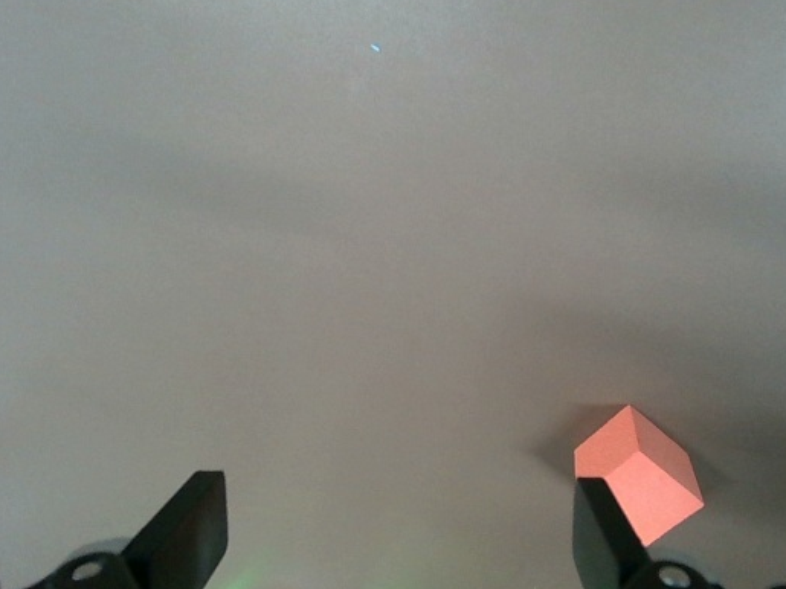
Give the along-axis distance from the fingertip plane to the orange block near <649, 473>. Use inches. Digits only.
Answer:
8.8
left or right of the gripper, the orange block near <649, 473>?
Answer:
right
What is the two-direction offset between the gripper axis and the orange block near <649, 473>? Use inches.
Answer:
right by 6.0, down by 3.4
